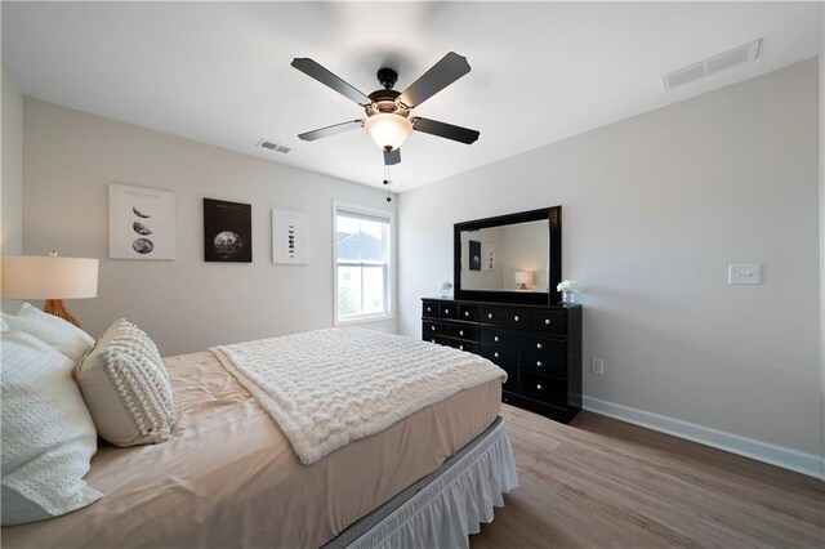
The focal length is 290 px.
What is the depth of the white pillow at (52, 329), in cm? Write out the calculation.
Edge pixels: (3, 313), (85, 355)
Actual size ≈ 34.7 cm
Size in pixels = √((85 - 3)² + (355 - 313)²) = 92 px
Distance = focal length · actual size / size in pixels = 290 · 34.7 / 92 = 109.4 cm
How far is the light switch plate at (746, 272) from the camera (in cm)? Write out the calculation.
Edge pixels: (728, 274), (761, 274)
Actual size ≈ 23.0 cm
Size in pixels = 761 - 728 = 33 px
Distance = focal length · actual size / size in pixels = 290 · 23.0 / 33 = 202.1 cm
